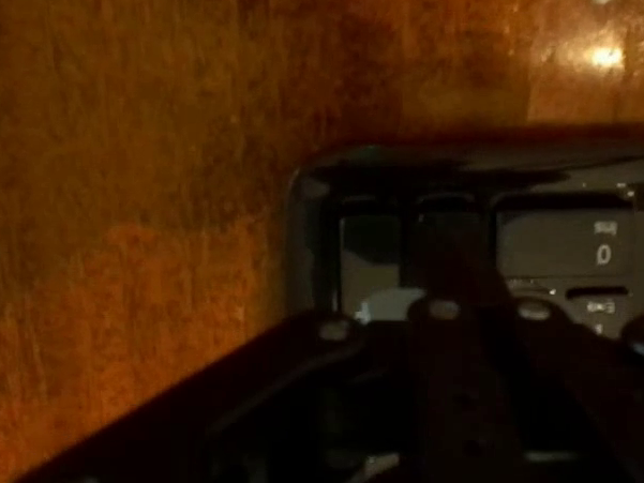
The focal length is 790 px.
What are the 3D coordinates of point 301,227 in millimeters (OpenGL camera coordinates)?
(-5, 3, -191)

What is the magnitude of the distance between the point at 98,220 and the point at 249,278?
1.65 inches

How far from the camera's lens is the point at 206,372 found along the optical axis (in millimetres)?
111

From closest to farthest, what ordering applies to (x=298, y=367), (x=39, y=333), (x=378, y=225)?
(x=298, y=367)
(x=378, y=225)
(x=39, y=333)

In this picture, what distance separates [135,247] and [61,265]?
0.020 metres

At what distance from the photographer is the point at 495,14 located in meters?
0.190

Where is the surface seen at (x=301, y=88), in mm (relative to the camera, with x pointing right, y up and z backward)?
(-5, 38, -192)

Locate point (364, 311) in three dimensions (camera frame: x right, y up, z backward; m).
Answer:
(0.010, -0.017, -0.192)

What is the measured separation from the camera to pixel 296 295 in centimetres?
19.7

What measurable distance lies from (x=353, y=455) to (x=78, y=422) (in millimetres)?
116

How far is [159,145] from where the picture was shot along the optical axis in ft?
0.638

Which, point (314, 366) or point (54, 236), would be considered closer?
point (314, 366)

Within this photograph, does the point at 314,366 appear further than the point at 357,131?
No

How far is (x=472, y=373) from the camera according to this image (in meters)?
0.105

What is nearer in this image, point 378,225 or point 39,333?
point 378,225

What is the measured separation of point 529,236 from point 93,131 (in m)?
0.109

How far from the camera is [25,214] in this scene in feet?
0.649

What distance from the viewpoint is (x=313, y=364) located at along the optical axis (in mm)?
112

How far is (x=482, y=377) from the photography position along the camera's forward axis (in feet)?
0.341

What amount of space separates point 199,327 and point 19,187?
5.9cm

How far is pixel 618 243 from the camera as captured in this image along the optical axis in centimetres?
19.2

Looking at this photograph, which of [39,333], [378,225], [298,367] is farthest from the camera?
[39,333]
